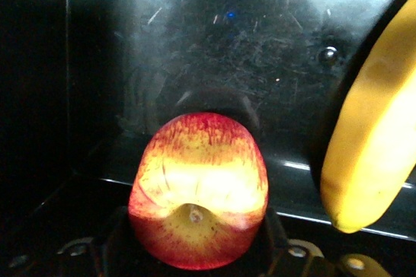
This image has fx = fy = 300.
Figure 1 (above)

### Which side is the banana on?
right

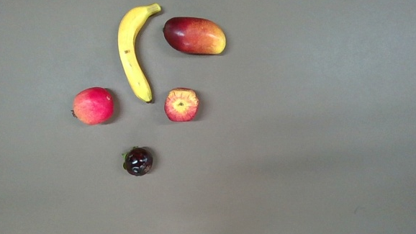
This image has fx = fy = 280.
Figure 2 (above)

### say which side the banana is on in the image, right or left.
left

